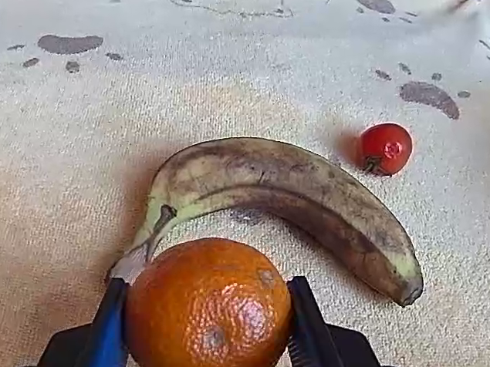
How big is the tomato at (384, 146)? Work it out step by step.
Real size ~ 2.8 cm
Edge pixels: (382, 176), (387, 122)
Apparent size = sqrt((387 - 382)**2 + (176 - 122)**2) = 54 px
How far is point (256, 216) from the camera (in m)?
0.207
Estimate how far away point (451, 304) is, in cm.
18.1
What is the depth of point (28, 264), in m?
0.171
